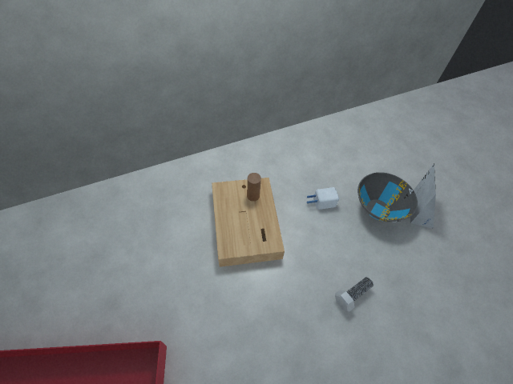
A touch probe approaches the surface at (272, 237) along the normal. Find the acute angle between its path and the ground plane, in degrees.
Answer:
~90 degrees.
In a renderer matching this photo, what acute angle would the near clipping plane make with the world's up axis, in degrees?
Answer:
~55 degrees.
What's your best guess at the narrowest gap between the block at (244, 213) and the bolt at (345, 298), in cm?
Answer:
~11 cm.
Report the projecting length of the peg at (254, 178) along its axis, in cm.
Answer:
~6 cm.
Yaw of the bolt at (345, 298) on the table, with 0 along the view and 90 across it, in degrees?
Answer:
~53 degrees.
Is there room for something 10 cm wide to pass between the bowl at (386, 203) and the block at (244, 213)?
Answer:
Yes.
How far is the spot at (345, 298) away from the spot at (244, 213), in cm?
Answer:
~23 cm.
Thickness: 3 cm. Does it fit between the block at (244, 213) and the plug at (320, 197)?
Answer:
Yes.
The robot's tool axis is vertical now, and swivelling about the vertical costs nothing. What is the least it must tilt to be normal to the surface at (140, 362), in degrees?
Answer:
~0 degrees.
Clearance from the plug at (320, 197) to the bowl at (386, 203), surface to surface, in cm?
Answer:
~4 cm.
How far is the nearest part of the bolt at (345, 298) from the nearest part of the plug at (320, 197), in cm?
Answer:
~16 cm.
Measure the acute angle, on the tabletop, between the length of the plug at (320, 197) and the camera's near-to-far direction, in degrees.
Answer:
~77 degrees.
